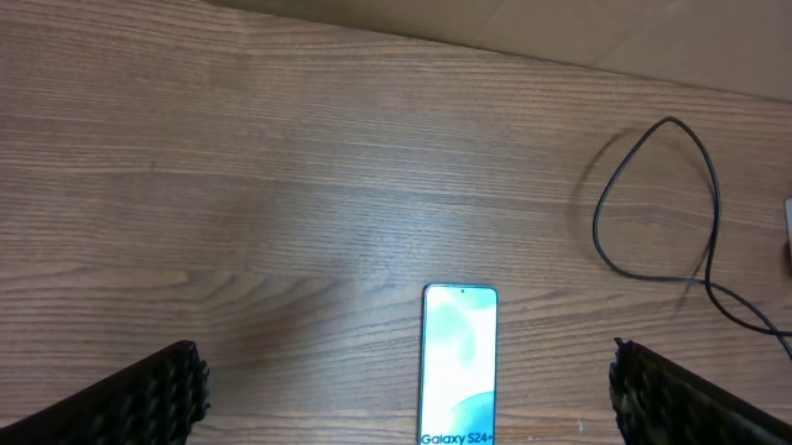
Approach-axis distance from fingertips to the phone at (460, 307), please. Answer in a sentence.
I'd say 24.6 cm.
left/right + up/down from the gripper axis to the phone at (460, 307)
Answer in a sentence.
The gripper should go 6.2 cm right and 17.4 cm down.
